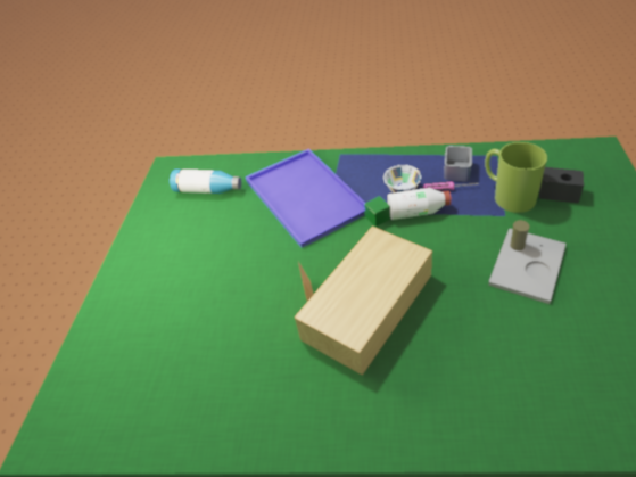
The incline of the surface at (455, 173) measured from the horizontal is 90 deg.
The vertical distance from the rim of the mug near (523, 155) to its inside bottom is 11.7cm.
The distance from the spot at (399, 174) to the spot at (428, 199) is 13.6cm.
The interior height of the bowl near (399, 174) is 3.8cm.
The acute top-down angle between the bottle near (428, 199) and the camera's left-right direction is 5 deg.
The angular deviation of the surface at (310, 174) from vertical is 90 deg.
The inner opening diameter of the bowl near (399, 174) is 8.0cm.
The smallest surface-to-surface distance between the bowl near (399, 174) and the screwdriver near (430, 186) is 1.5cm.
